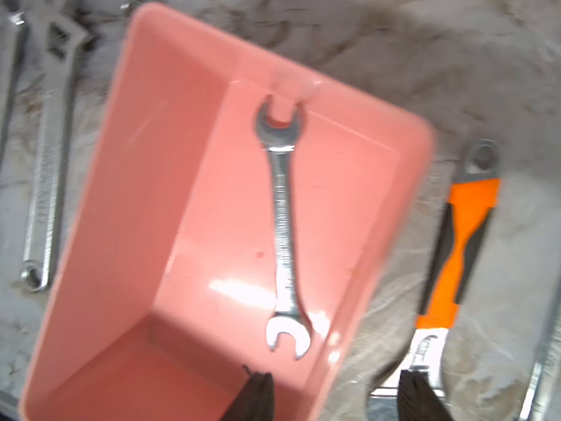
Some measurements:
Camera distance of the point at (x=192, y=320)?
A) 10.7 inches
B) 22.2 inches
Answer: A
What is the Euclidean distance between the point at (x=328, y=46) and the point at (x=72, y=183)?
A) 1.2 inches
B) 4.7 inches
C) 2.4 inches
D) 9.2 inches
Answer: D
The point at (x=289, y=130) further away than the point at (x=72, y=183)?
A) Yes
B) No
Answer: B
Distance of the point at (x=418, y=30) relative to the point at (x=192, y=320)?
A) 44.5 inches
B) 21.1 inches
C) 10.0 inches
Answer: C
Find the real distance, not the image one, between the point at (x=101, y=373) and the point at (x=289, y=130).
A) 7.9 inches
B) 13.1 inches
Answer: A
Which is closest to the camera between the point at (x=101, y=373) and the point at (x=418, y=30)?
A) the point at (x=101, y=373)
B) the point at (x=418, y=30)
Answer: B
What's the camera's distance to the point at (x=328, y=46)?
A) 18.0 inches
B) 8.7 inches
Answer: B
